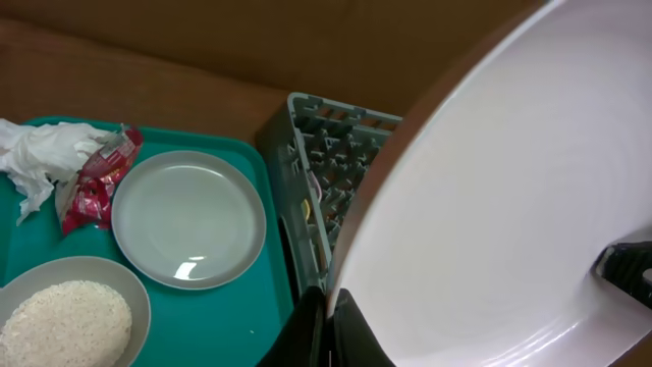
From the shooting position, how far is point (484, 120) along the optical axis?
0.310 feet

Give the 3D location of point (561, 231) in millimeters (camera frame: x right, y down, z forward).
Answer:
(95, 19, 133)

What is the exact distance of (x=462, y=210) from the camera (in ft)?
0.359

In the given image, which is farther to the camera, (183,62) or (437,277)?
(183,62)

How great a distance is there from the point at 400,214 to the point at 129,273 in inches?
12.72

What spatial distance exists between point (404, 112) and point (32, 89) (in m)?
0.684

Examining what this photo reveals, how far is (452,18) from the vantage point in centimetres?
58.0

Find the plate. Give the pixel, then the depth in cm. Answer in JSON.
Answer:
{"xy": [489, 204], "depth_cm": 11.3}

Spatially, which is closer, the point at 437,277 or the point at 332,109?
the point at 437,277

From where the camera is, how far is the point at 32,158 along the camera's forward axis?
0.316 meters

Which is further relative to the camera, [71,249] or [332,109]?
[332,109]

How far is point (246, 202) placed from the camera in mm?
481

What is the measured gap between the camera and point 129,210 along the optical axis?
0.388 m

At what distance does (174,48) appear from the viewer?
1.686 ft

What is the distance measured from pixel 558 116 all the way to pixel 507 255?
0.180ft

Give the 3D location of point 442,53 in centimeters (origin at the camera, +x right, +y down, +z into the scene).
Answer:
(22.8, -25.8, 65.0)

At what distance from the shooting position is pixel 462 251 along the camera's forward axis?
0.385 ft

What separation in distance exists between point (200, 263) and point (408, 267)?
0.357 m
